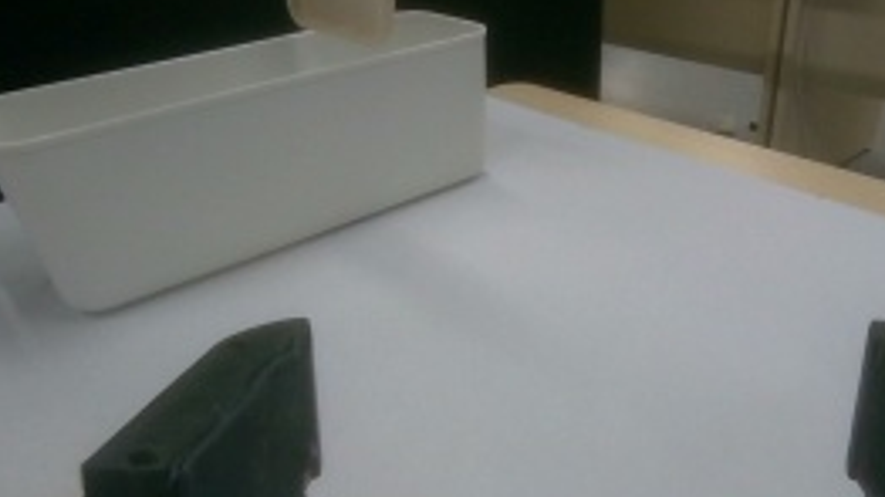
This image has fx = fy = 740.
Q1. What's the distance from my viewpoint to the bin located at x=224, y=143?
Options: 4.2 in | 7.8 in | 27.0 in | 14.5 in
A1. 14.5 in

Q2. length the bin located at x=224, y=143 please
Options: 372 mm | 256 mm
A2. 256 mm

